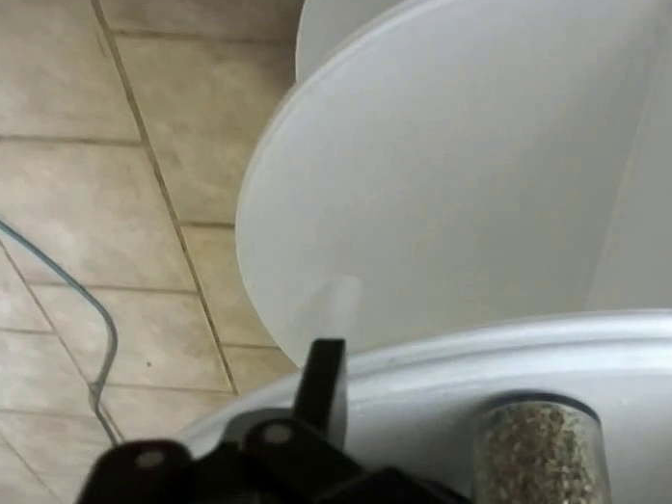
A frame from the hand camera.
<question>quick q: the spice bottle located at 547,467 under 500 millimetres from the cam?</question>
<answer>yes</answer>
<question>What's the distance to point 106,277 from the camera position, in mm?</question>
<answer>about 1261 millimetres</answer>
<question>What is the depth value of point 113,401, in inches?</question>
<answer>about 61.9 inches</answer>
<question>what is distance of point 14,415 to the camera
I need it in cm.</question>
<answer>about 169.3 centimetres</answer>
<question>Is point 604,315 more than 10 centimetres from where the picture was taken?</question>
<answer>yes</answer>
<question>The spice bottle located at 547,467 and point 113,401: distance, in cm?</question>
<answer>about 148.5 centimetres</answer>
